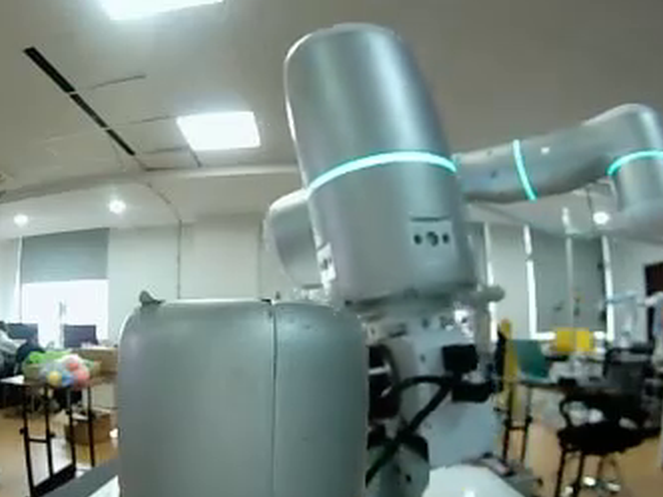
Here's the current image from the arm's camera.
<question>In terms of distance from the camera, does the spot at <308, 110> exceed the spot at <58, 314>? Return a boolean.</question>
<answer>false</answer>
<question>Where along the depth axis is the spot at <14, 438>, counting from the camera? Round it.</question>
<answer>about 271 centimetres</answer>
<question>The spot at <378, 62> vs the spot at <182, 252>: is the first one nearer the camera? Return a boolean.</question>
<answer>true</answer>
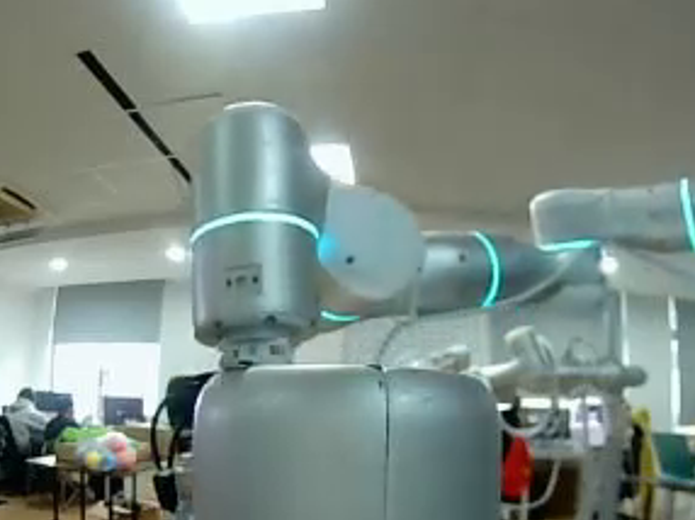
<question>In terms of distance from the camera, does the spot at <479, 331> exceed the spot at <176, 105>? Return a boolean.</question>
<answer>true</answer>
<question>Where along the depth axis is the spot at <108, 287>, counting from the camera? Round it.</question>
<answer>about 516 centimetres</answer>
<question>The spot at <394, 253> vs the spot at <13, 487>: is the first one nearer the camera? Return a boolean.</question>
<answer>true</answer>
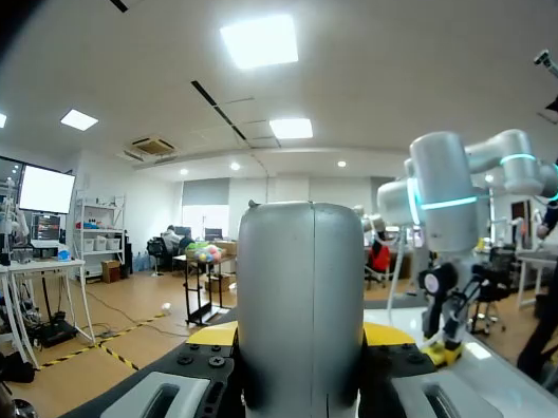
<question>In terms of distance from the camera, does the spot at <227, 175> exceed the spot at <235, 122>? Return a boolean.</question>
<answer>true</answer>
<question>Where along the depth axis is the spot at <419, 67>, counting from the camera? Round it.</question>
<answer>about 155 centimetres</answer>
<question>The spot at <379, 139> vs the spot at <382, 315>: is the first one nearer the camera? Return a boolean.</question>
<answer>false</answer>
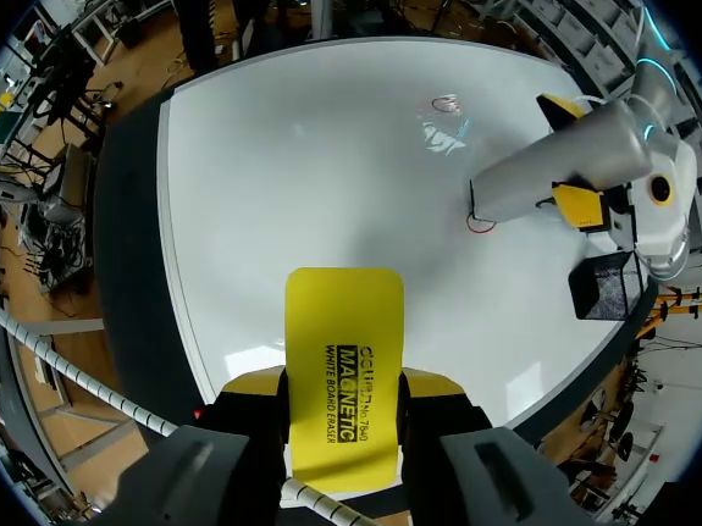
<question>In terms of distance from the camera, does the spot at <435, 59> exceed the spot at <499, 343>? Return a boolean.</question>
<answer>true</answer>
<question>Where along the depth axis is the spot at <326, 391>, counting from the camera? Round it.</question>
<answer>about 9 centimetres</answer>
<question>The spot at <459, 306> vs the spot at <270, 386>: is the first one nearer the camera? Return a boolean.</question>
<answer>false</answer>
